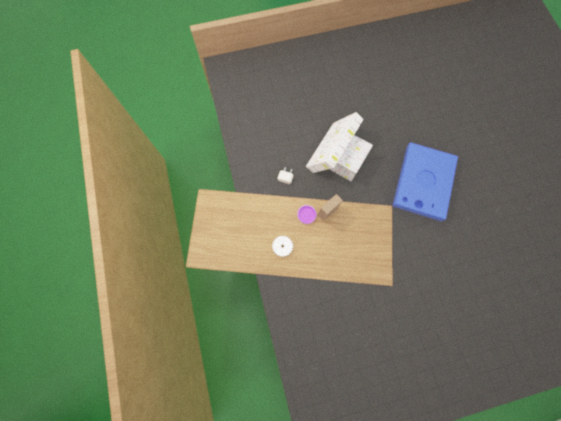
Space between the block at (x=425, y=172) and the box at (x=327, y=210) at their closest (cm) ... 15.7
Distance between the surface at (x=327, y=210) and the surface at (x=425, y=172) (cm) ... 32.8
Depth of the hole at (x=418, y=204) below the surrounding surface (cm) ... 1.9
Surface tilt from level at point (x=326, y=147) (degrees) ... 63
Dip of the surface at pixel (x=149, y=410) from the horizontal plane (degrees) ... 90
